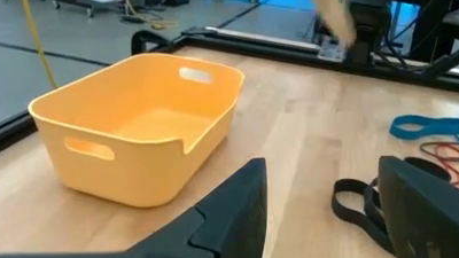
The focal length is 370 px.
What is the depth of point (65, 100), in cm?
35.6
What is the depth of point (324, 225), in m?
0.34
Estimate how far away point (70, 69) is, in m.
2.69
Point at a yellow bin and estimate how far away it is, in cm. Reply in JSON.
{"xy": [134, 123], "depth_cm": 45.1}
